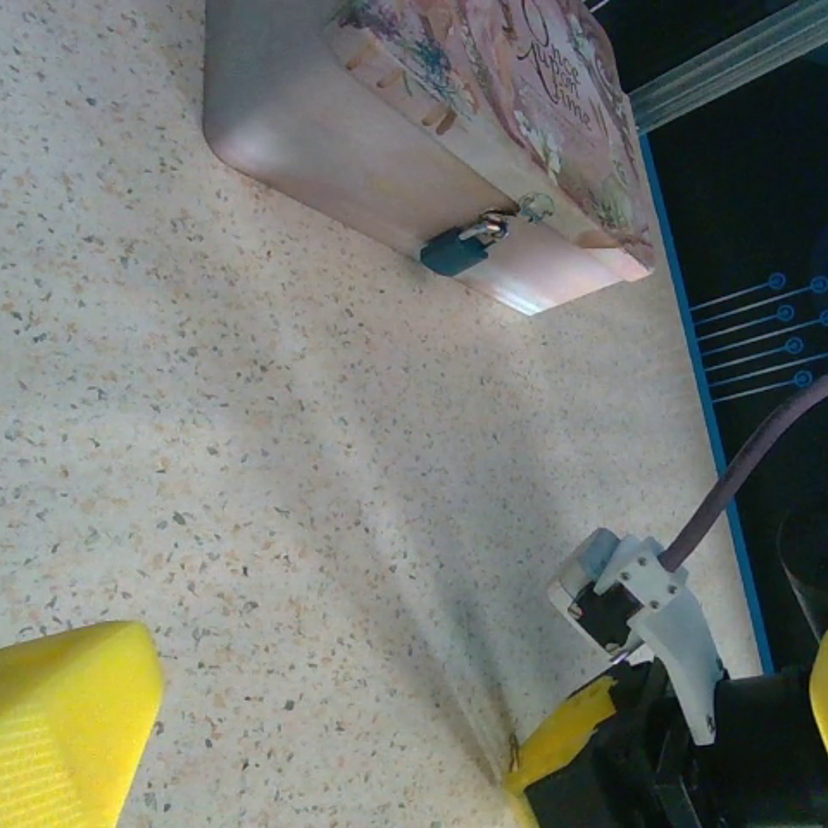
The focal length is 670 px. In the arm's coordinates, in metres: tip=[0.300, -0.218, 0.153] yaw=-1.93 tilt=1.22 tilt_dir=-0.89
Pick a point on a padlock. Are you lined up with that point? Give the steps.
Padlock: pixel (463, 252)
Spot straight below the gripper: (33, 695)
Error right in the image ≈ 0.118 m
Error up in the image ≈ 0.206 m
Image right, in the arm's axes = (cos(yaw), sin(yaw)) = (cos(-1.93), sin(-1.93)) = (-0.352, -0.936)
Image up, in the arm's axes = (-sin(yaw), cos(yaw)) = (0.936, -0.352)
Move = error right × image right + error up × image up = 0.118 × (-0.352, -0.936) + 0.206 × (0.936, -0.352) = (0.151, -0.183) m
New position = tip + move = (0.300, -0.218) + (0.151, -0.183) = (0.451, -0.401) m
Length of the move = √(0.151² + (-0.183)²) = 0.237 m
Lined up (within 0.02 m)? 0.237 ≥ 0.02, so no
